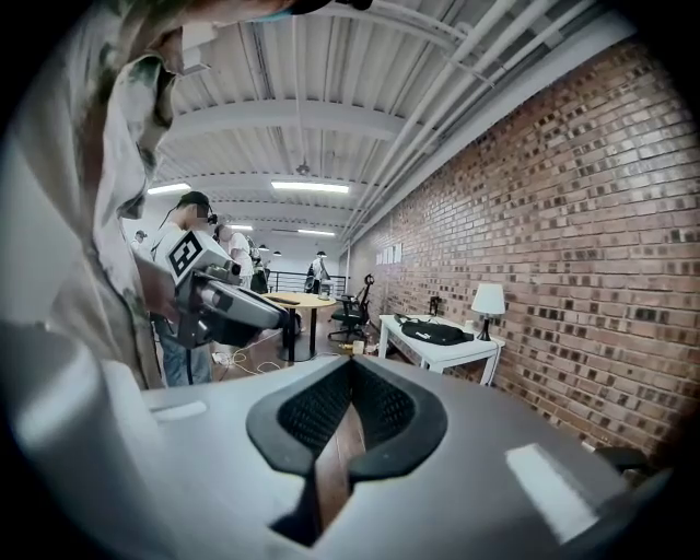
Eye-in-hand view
1. Tell me how far it is between the spot at pixel (203,282) and the bag at (438,331). Roughly is fine.
1081 millimeters
2. Tell me how far it is between the spot at pixel (465,282) and the spot at pixel (420,347). Roughly is fine.
760 millimeters
3. Tell me how far it is between the spot at pixel (252,224) and the spot at pixel (254,352). Roughly is fine.
4372 millimeters
4. Tell me how far it is between the spot at pixel (237,299) and the spot at pixel (269,226). Roughly is fine.
5503 millimeters
